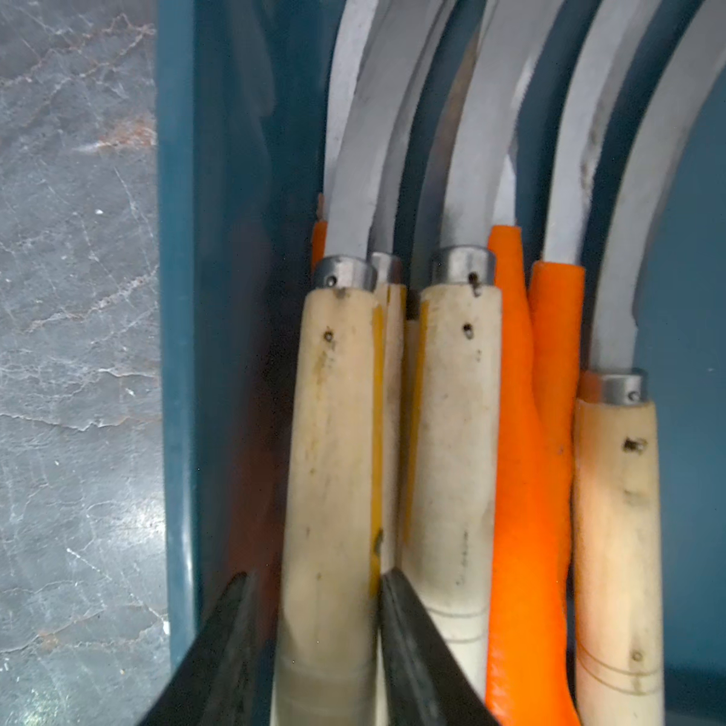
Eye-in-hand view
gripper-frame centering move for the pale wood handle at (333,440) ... 0.2cm to the right, 3.4cm up
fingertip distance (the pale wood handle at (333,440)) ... 3.5cm
